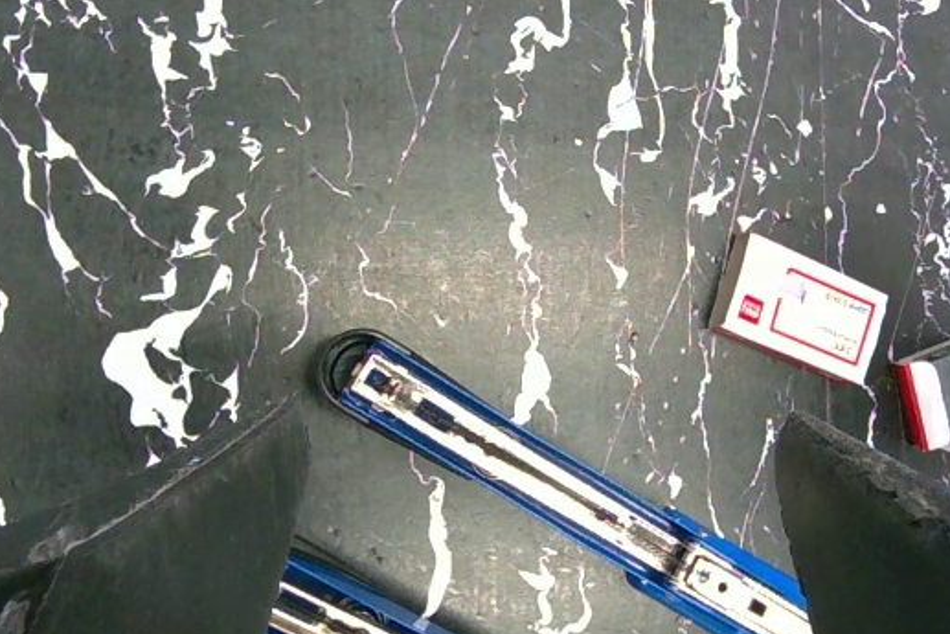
With the gripper opened to 18 mm, will the box at pixel 803,311 fit between the fingers? Yes or no?
No.
If I'm looking through this camera, how far away is the box at pixel 803,311, in millimeters?
309 mm.
